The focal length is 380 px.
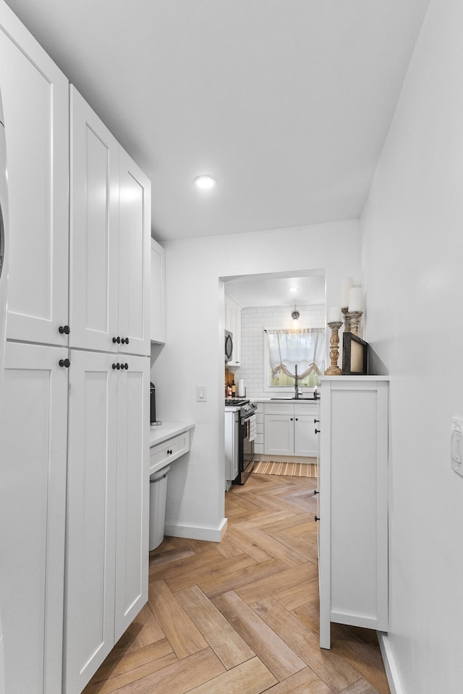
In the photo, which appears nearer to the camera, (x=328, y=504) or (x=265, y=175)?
(x=328, y=504)

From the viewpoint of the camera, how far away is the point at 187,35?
1232mm

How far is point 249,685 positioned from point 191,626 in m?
0.45

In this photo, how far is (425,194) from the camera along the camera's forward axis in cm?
114

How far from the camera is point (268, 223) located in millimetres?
2799

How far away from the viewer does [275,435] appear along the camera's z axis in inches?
207

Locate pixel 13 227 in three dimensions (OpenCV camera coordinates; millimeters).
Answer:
(-586, -322, 1022)

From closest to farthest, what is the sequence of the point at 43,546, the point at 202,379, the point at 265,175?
1. the point at 43,546
2. the point at 265,175
3. the point at 202,379

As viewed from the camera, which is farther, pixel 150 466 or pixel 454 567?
pixel 150 466

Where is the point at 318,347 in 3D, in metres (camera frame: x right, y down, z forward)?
(1.32, 0.01, 5.75)

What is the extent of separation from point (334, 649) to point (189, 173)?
2.48 meters

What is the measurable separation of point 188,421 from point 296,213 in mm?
1735

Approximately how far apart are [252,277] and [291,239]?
412 millimetres

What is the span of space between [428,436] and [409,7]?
4.20 feet

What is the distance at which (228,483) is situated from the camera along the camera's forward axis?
13.5 feet

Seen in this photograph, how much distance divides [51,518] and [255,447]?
4.32 m

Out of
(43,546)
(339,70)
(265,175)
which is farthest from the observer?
(265,175)

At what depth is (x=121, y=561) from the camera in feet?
5.31

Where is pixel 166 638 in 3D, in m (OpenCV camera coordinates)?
(-0.31, 1.38, 1.80)

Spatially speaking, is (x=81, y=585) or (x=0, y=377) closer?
(x=0, y=377)

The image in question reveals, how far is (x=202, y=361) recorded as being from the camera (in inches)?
117

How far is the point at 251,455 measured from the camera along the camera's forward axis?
16.9ft

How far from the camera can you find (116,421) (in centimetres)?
159
